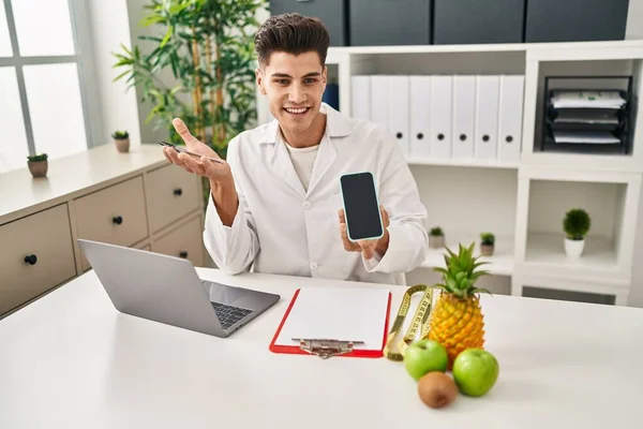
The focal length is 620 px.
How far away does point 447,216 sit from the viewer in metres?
2.97

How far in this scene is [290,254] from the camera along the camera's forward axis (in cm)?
175

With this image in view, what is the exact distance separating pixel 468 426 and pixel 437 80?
178 cm

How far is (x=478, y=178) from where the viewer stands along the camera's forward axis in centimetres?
288

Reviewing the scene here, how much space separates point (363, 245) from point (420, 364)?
0.41 metres

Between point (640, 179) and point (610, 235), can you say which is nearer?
point (640, 179)

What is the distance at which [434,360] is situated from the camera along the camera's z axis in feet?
3.52

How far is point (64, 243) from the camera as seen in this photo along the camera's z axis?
202 centimetres

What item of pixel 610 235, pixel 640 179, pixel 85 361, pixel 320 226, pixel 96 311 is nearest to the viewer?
pixel 85 361

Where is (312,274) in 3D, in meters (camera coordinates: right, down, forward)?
(-0.03, 0.17, 1.73)

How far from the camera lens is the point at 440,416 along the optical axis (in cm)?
100

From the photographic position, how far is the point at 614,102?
2309 mm

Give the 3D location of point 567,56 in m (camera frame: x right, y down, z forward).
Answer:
(0.92, -0.59, 2.31)

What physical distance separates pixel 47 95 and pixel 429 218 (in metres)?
1.83

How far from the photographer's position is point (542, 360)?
1161 mm

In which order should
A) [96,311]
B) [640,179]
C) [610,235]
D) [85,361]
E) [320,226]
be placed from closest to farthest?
[85,361] → [96,311] → [320,226] → [640,179] → [610,235]

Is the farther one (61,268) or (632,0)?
(632,0)

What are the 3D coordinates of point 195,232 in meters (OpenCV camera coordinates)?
(-0.57, 0.08, 2.82)

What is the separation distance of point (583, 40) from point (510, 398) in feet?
5.59

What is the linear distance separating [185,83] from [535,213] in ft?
5.56

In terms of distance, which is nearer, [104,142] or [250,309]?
[250,309]

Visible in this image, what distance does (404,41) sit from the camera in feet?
8.20

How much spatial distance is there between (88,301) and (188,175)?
4.28ft
